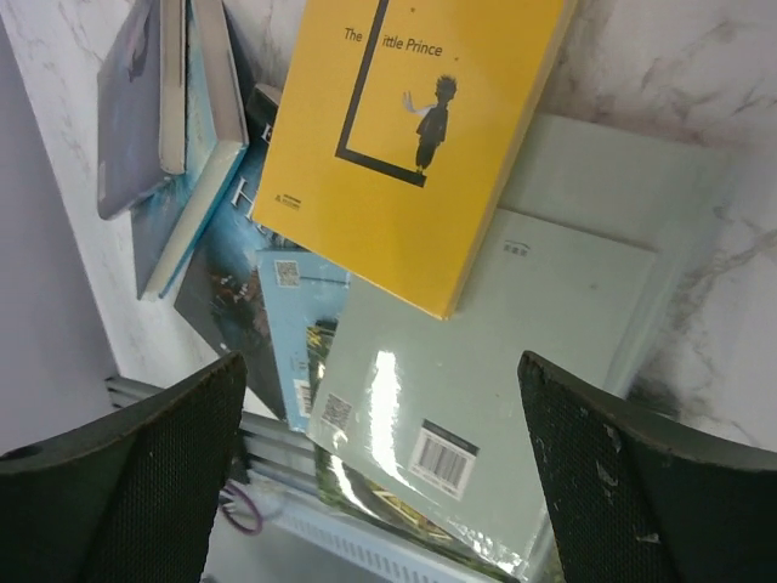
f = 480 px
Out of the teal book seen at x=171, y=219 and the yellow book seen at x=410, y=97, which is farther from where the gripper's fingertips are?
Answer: The teal book.
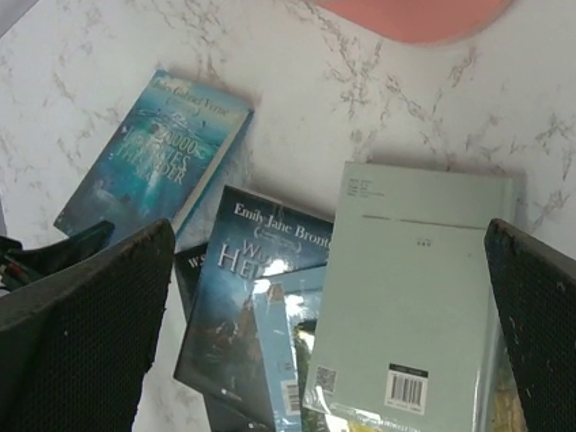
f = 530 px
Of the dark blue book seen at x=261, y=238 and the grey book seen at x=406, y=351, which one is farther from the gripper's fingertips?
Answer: The dark blue book.
